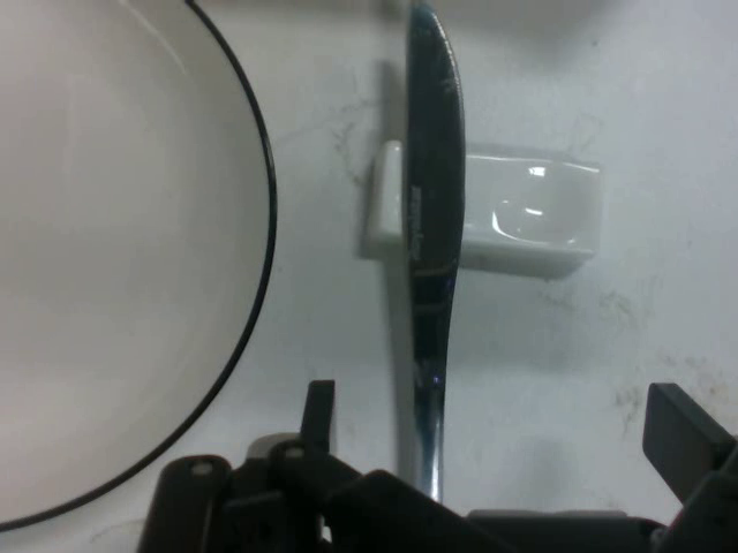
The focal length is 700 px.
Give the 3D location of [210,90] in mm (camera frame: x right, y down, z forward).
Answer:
(-50, -58, 219)

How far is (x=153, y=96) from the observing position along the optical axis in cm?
22.4

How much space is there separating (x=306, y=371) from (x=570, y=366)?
3.37 inches

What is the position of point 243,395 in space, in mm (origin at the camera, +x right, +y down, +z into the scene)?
(-39, 38, 219)

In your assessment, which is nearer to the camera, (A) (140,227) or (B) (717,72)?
(A) (140,227)

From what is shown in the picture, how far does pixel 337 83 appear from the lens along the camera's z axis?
0.232m

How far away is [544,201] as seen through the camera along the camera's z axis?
0.217 m

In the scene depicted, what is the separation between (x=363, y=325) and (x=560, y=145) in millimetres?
90

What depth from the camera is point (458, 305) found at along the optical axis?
0.745 feet

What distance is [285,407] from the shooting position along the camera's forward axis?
220mm

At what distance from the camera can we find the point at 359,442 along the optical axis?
220 millimetres

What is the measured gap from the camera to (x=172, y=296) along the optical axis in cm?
21.8

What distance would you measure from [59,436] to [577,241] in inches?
6.58

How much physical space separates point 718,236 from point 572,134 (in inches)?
2.36

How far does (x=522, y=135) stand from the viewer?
0.235 metres
